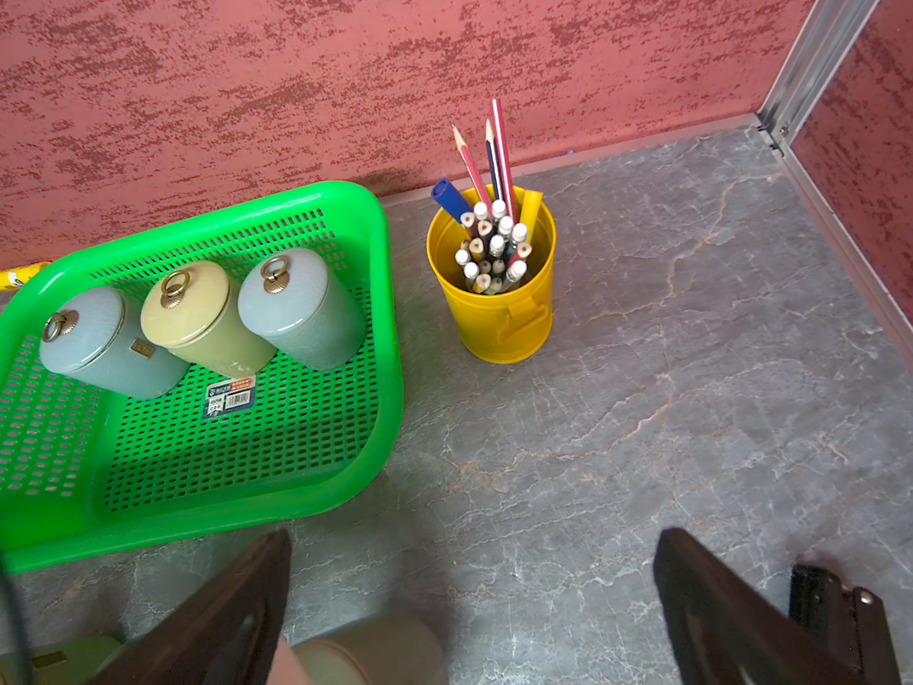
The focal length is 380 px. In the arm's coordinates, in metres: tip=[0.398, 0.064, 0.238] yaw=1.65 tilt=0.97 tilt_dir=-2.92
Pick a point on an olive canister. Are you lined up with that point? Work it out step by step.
Olive canister: at (189, 312)
Spot straight below the gripper: (524, 557)
Error right in the image ≈ -0.263 m
Error up in the image ≈ 0.165 m
Image right, in the arm's axes = (cos(yaw), sin(yaw)) = (cos(1.65), sin(1.65)) = (-0.079, 0.997)
Image up, in the arm's axes = (-sin(yaw), cos(yaw)) = (-0.997, -0.079)
Move = error right × image right + error up × image up = -0.263 × (-0.079, 0.997) + 0.165 × (-0.997, -0.079) = (-0.144, -0.275) m
Target = tip + move = (0.398, 0.064) + (-0.144, -0.275) = (0.254, -0.211) m
Length of the move = √((-0.144)² + (-0.275)²) = 0.310 m
Lined up (within 0.02 m)? 0.310 ≥ 0.02, so no
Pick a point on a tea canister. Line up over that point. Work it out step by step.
Tea canister: at (93, 348)
Spot straight below the gripper: (524, 557)
Error right in the image ≈ -0.352 m
Error up in the image ≈ 0.142 m
Image right, in the arm's axes = (cos(yaw), sin(yaw)) = (cos(1.65), sin(1.65)) = (-0.079, 0.997)
Image up, in the arm's axes = (-sin(yaw), cos(yaw)) = (-0.997, -0.079)
Move = error right × image right + error up × image up = -0.352 × (-0.079, 0.997) + 0.142 × (-0.997, -0.079) = (-0.114, -0.362) m
Target = tip + move = (0.398, 0.064) + (-0.114, -0.362) = (0.284, -0.298) m
Length of the move = √((-0.114)² + (-0.362)²) = 0.380 m
Lined up before the move (within 0.02 m)? 0.380 ≥ 0.02, so no
